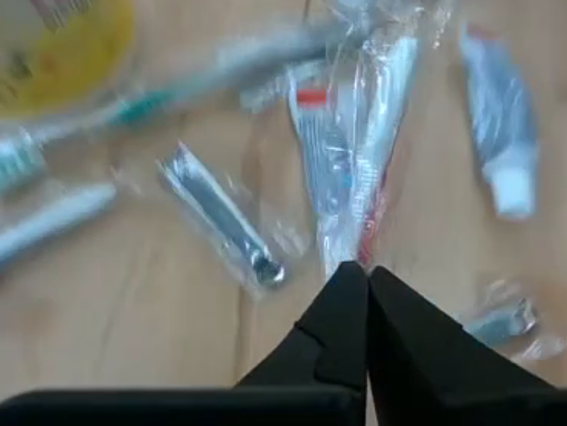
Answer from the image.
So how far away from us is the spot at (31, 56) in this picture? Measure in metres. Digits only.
0.204

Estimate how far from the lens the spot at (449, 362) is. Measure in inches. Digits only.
2.5

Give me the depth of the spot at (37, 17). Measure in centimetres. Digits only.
19.4

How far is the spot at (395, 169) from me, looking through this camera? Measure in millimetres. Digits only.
235

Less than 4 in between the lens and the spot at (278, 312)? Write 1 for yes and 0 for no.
0

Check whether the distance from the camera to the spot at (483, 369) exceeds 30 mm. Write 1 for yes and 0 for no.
1

